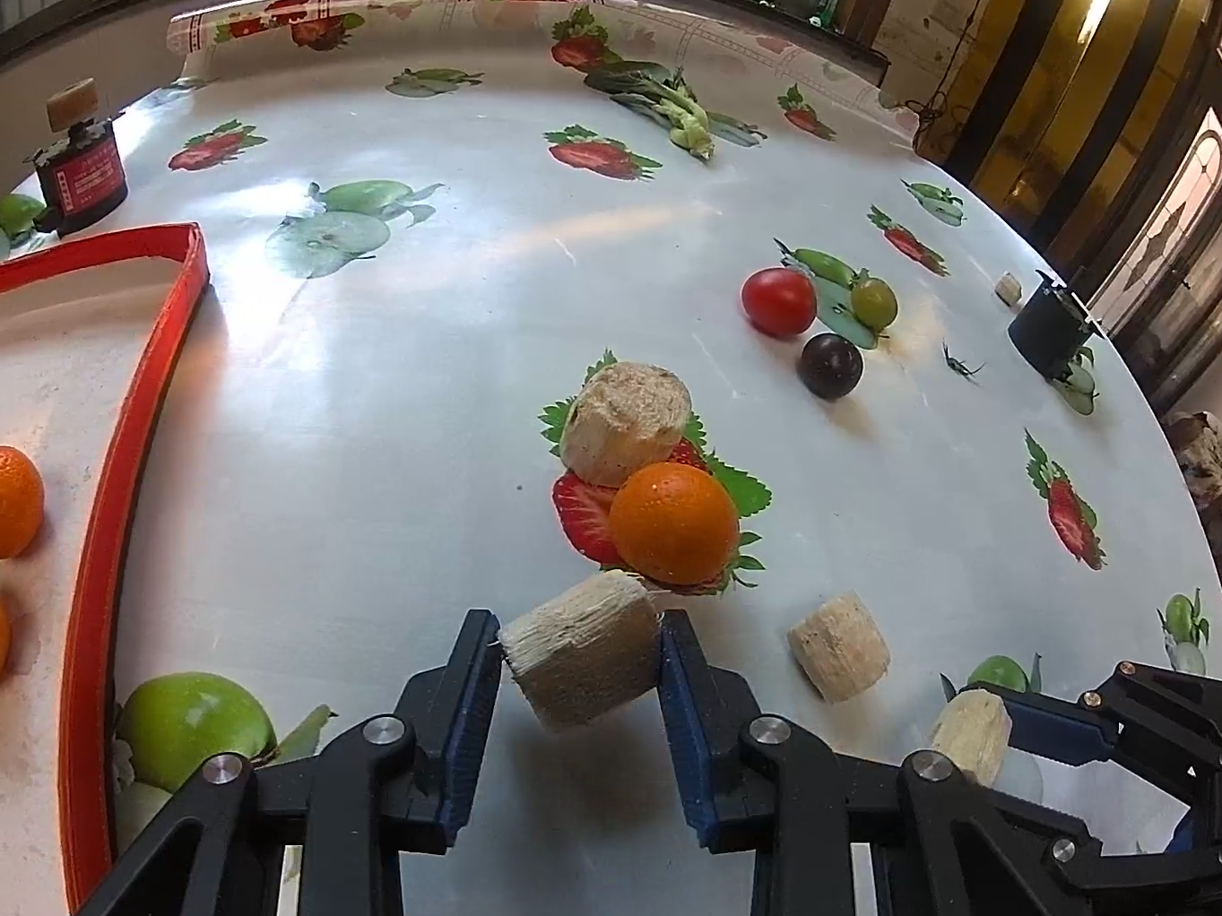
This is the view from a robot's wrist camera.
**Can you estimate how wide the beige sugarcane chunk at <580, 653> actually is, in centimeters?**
3.1 cm

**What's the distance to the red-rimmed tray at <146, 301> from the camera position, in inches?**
7.0 in

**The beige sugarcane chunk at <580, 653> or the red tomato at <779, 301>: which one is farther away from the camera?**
The red tomato

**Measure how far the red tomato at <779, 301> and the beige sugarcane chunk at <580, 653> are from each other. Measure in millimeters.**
183 mm

